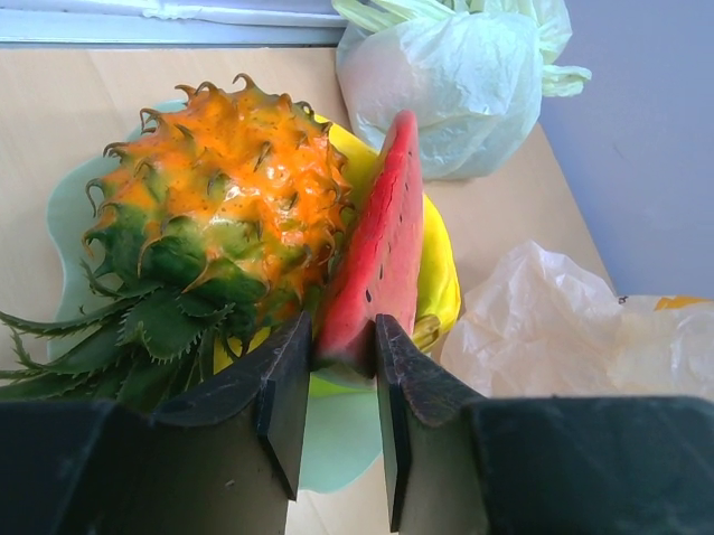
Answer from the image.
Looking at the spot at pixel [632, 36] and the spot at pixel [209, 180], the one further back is the spot at pixel [632, 36].
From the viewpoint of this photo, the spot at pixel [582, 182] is 26.8 in away.
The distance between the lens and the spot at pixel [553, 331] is 12.8 in.
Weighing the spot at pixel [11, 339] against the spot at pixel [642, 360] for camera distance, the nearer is the spot at pixel [11, 339].
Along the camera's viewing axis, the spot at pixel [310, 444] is 9.5 in out.
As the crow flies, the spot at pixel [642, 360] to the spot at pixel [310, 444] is 8.2 in.
